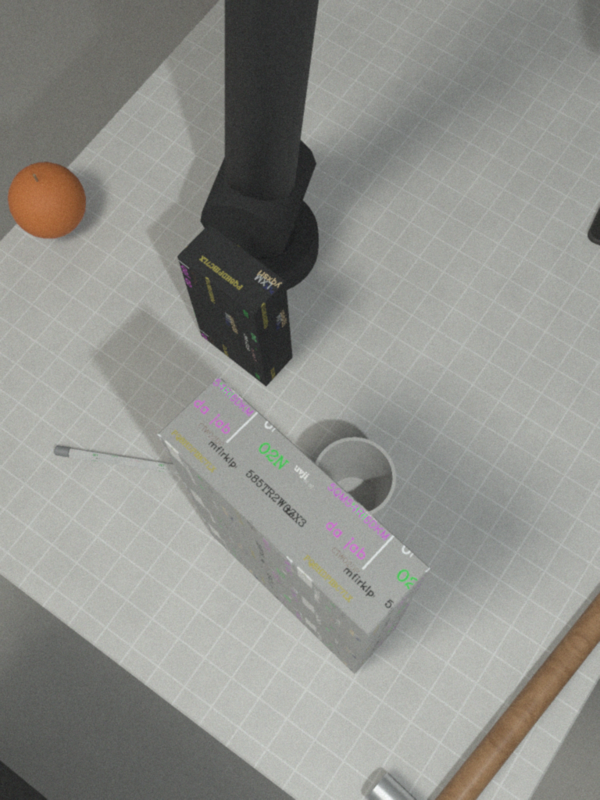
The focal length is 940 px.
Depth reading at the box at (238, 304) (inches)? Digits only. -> 30.0
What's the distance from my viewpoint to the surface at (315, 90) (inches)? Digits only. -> 40.5
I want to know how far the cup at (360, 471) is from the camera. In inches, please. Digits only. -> 33.6
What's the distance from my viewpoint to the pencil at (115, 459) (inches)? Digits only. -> 34.5
